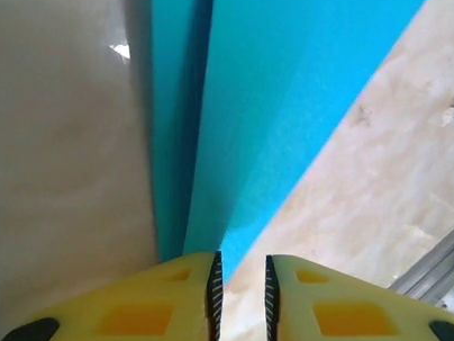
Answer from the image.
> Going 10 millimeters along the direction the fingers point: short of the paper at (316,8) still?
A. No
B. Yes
B.
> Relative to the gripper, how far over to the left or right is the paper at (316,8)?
Right 14 millimeters
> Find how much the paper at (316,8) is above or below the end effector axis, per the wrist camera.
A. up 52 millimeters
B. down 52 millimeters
A.
